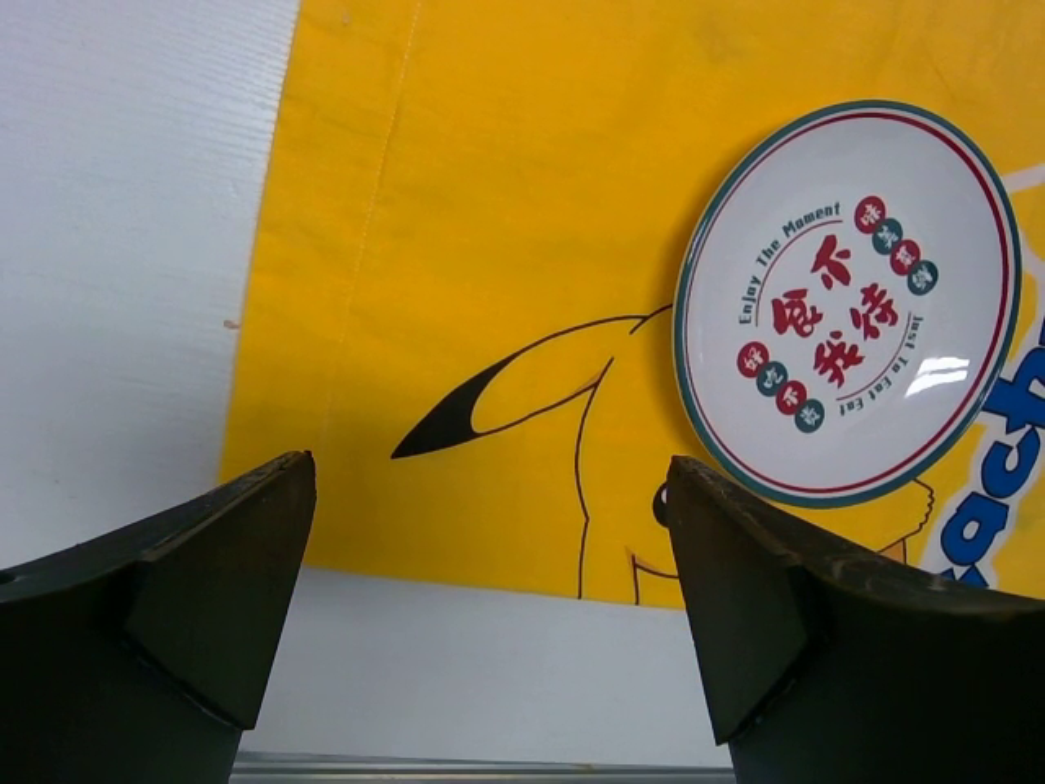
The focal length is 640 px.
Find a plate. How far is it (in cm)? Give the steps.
Position in the image: (846, 301)
Edge pixels: (803, 504), (890, 102)
Span in the image = √((890 − 803)² + (504 − 102)²) = 411 px
Physical span ≈ 19.9 cm
Distance = focal length × physical span ÷ span in the image = 640 × 19.9 ÷ 411 = 31.0 cm
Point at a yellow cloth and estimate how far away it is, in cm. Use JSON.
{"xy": [495, 175], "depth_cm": 27.8}
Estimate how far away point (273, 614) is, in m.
0.126
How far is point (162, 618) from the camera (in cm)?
8.7
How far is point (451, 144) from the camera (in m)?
0.271
